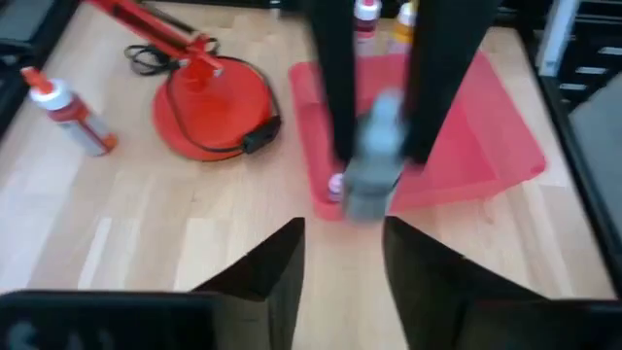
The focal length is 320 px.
**Work out which of the spot at pixel (91,281) and the spot at pixel (152,107) is closer to the camera.**
the spot at pixel (91,281)

**Between the spot at pixel (158,315) and the spot at pixel (259,82), what's closest to the camera?**
the spot at pixel (158,315)

**how about the spot at pixel (189,29), is it farther than 0.1 metres from the camera
(Y/N)**
Y

**Estimate the distance from the camera to the spot at pixel (465,171). A rough figure will do.**
0.40 metres

